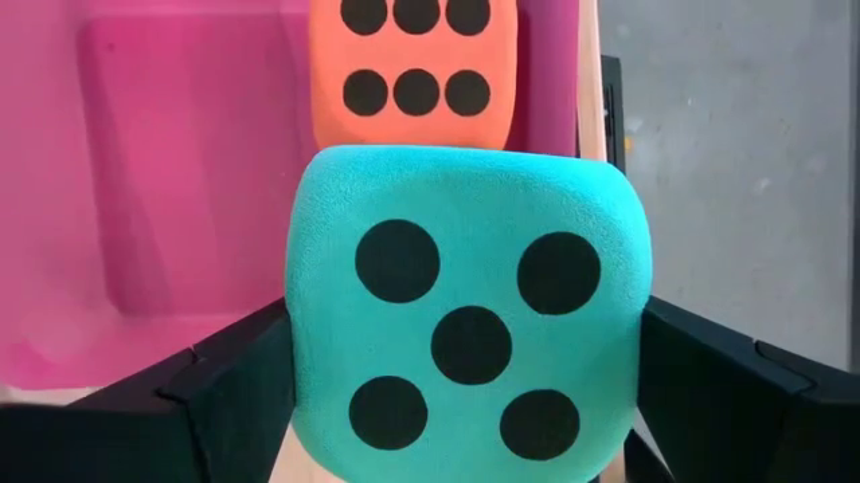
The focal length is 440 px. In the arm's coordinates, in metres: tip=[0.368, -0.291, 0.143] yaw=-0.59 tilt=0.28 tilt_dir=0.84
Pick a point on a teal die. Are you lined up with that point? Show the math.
Teal die: at (468, 315)
Where the gripper would land: (469, 314)
Error right in the picture ≈ -0.003 m
Error up in the picture ≈ 0.004 m
Picture right, in the arm's axes = (cos(yaw), sin(yaw)) = (cos(-0.59), sin(-0.59)) = (0.831, -0.556)
Picture up, in the arm's axes = (-sin(yaw), cos(yaw)) = (0.556, 0.831)
Move = error right · picture right + error up · picture up = -0.003 · (0.831, -0.556) + 0.004 · (0.556, 0.831) = (0.000, 0.005) m
Target = tip + move = (0.368, -0.291) + (0.000, 0.005) = (0.368, -0.286) m
Length of the move = √(0.000² + 0.005²) = 0.005 m
Lined up (within 0.02 m)? 0.005 < 0.02, so yes
